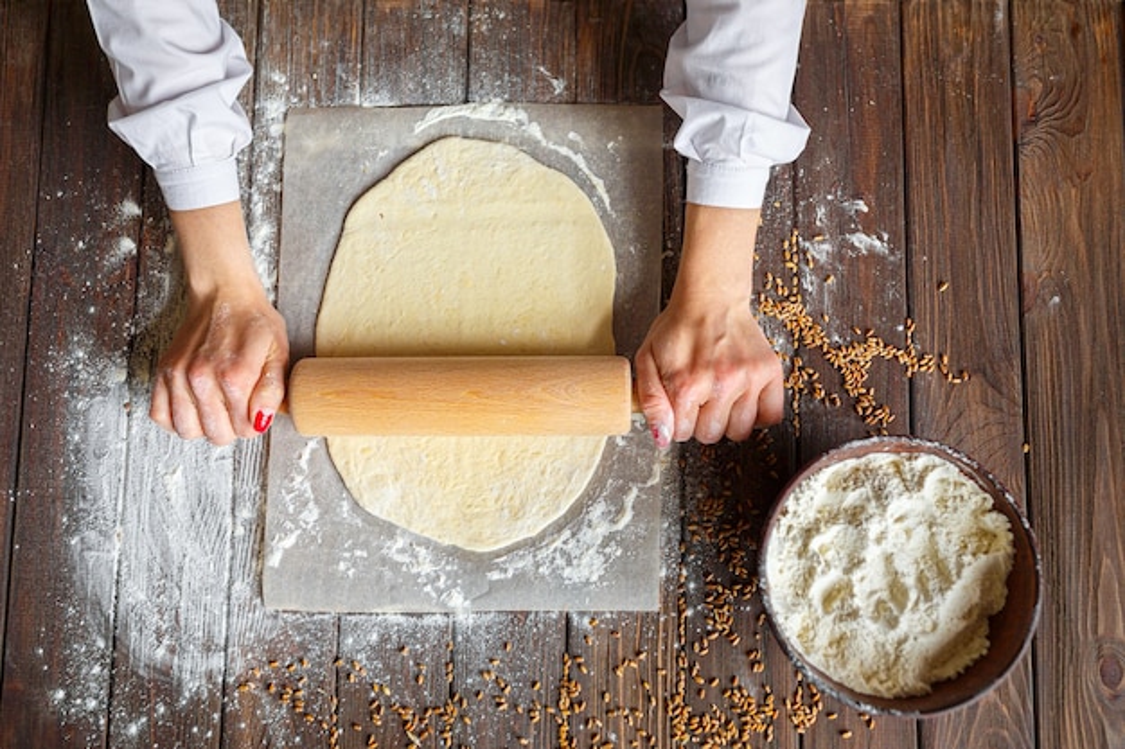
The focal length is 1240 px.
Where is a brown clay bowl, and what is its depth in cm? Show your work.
Position in the image: (1000, 624)
Edge pixels: (849, 444), (989, 688)
Size in the image = sqrt((989 - 849)^2 + (688 - 444)^2) = 281 px
Actual size: about 19.0 cm
Depth = focal length * actual size / size in the image = 1240 * 19.0 / 281 = 83.8 cm
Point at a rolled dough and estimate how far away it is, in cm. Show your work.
Position in the image: (468, 297)
Edge pixels: (464, 545), (475, 142)
Size in the image = sqrt((475 - 464)^2 + (545 - 142)^2) = 403 px
Actual size: about 30.3 cm
Depth = focal length * actual size / size in the image = 1240 * 30.3 / 403 = 93.2 cm
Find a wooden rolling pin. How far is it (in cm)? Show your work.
Position in the image: (460, 396)
Edge pixels: (288, 396), (633, 396)
Size in the image = 633 - 288 = 345 px
Actual size: about 24.0 cm
Depth = focal length * actual size / size in the image = 1240 * 24.0 / 345 = 86.3 cm
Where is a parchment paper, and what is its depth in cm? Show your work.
Position in the image: (306, 471)
Edge pixels: (446, 608), (486, 105)
Size in the image = sqrt((486 - 446)^2 + (608 - 105)^2) = 505 px
Actual size: about 37.9 cm
Depth = focal length * actual size / size in the image = 1240 * 37.9 / 505 = 93.1 cm
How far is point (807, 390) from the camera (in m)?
0.934
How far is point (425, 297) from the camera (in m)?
0.931
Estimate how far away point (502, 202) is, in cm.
93.9
